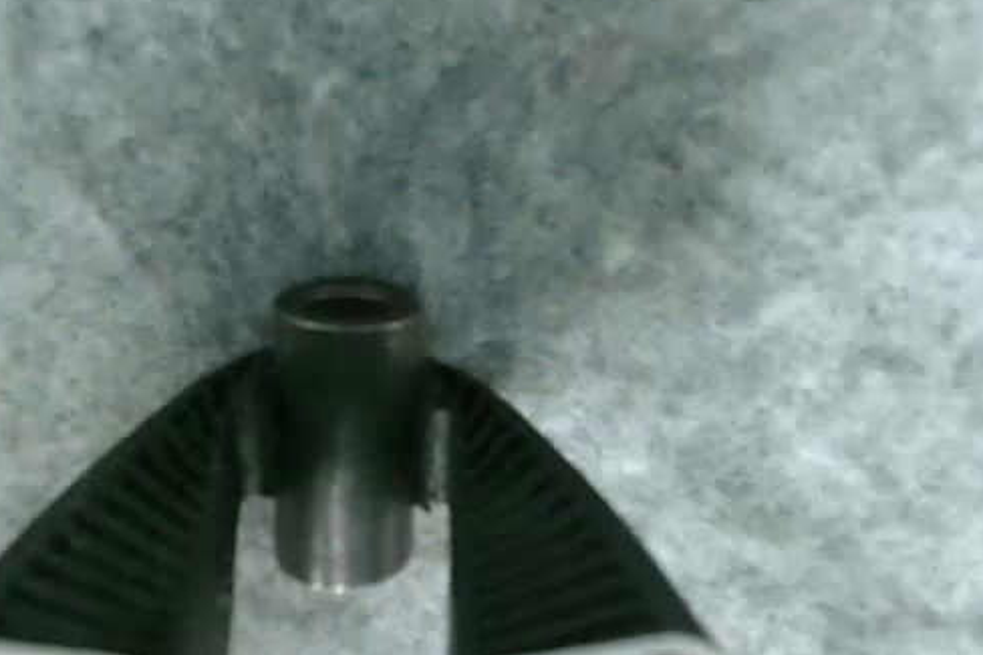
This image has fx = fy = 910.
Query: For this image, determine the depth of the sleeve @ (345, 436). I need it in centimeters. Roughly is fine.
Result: 10
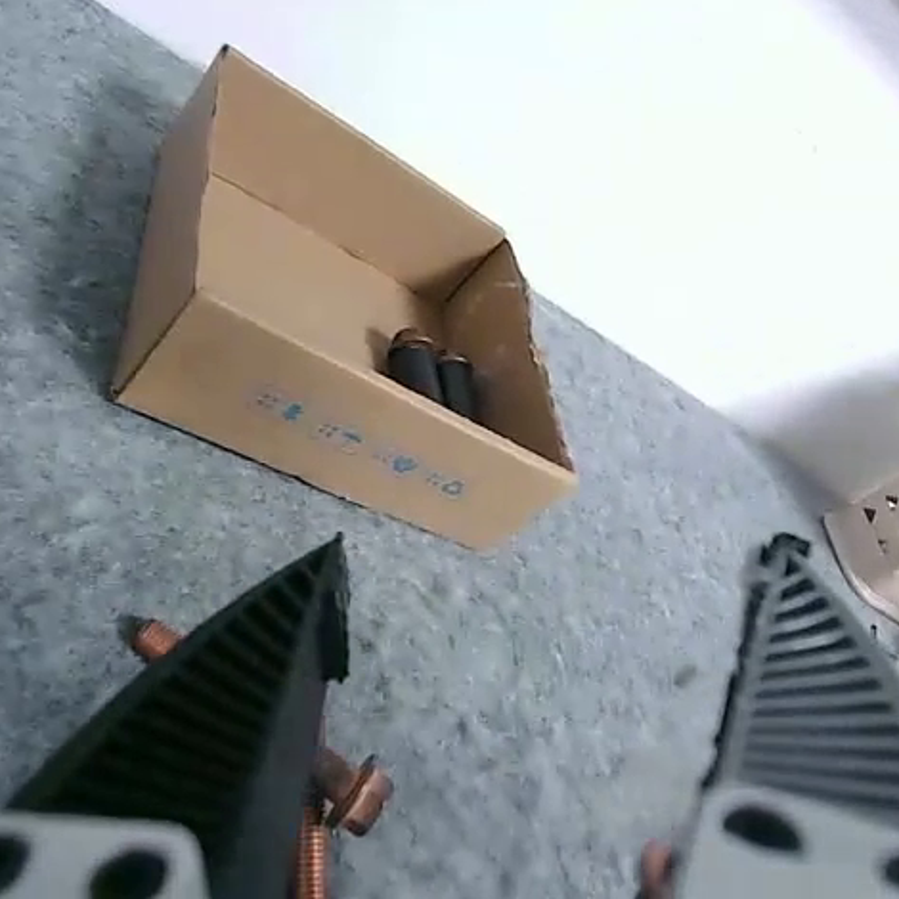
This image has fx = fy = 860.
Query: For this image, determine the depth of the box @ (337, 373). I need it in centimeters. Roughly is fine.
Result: 25
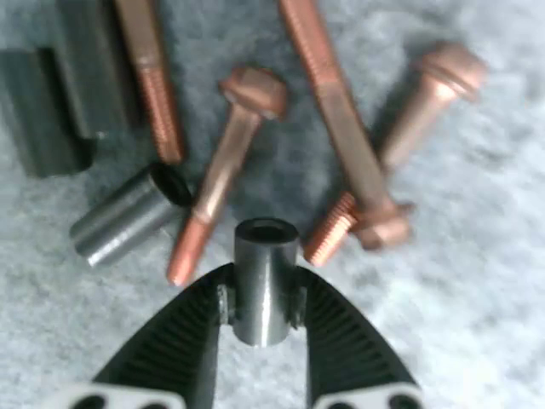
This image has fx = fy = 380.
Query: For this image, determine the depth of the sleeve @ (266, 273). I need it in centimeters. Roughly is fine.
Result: 11
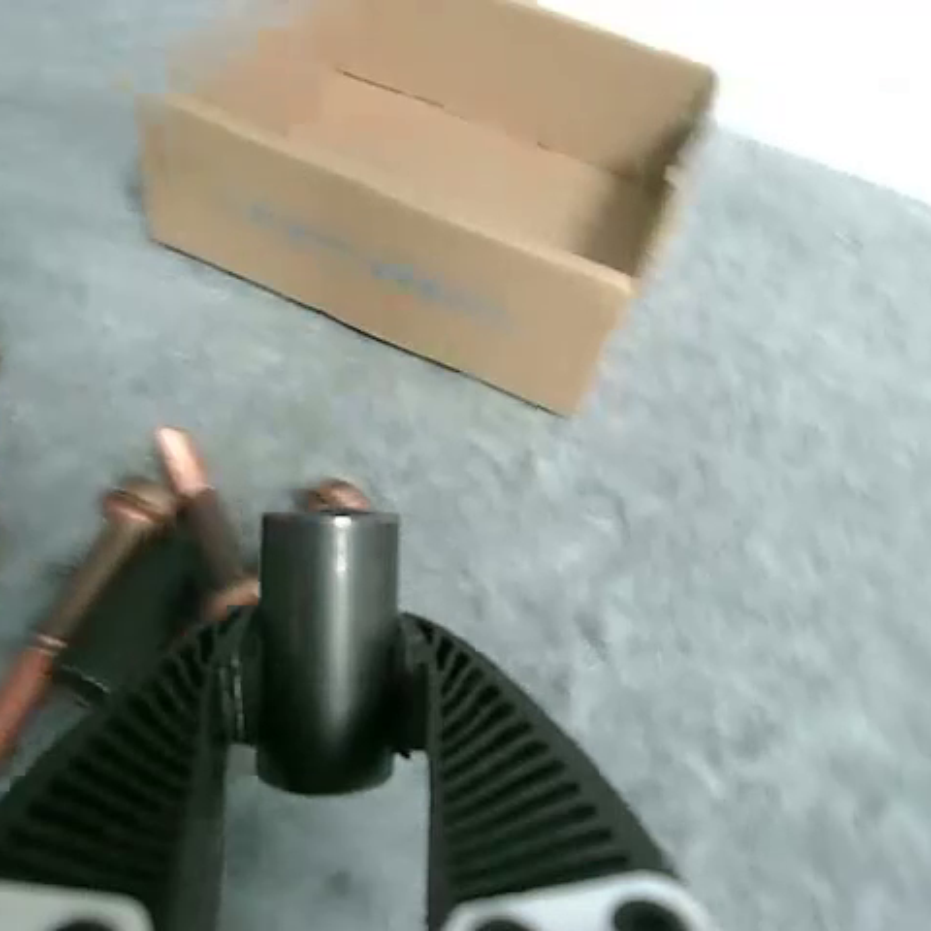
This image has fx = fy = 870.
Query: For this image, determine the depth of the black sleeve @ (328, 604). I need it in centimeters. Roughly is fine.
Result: 12
